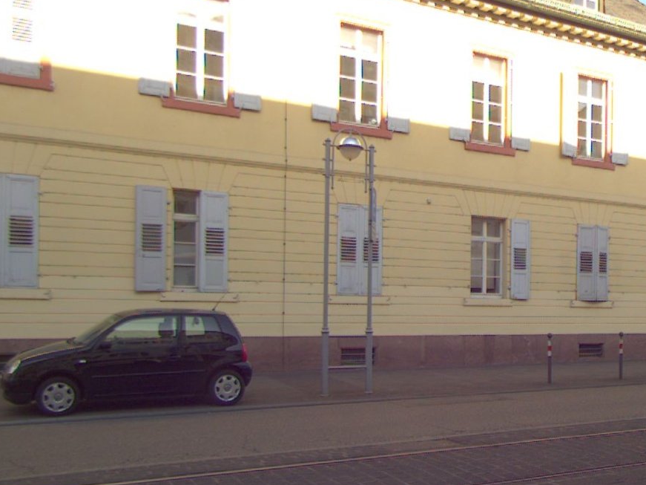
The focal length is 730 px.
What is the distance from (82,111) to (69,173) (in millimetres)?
1186

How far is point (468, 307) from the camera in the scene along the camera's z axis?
18088 millimetres

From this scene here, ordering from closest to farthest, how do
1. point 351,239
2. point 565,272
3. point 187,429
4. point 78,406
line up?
point 187,429, point 78,406, point 351,239, point 565,272

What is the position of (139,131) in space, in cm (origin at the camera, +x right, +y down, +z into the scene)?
(-353, -209, 1576)

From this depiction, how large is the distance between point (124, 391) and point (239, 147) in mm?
6479

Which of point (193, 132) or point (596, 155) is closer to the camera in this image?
point (193, 132)

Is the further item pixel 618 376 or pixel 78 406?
pixel 618 376

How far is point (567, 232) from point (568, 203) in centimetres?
75

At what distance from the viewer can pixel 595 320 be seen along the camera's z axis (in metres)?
19.5

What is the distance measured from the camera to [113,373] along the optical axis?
11.3 m

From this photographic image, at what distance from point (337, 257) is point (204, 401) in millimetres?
5901

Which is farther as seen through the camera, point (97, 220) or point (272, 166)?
point (272, 166)

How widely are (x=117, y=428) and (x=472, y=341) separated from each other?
10430mm

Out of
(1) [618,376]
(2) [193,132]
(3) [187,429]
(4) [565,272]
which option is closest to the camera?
(3) [187,429]

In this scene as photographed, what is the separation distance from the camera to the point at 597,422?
861 cm

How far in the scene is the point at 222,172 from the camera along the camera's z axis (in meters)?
16.3

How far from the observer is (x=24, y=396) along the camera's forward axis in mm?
11163

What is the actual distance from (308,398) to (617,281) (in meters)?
11.7

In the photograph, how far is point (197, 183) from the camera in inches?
633

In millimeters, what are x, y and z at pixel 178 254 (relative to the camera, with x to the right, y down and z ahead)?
(-2901, 268, 16056)

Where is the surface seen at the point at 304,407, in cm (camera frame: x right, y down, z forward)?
(-27, 244, 1137)

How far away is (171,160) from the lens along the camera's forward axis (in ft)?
52.3

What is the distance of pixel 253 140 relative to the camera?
54.3ft
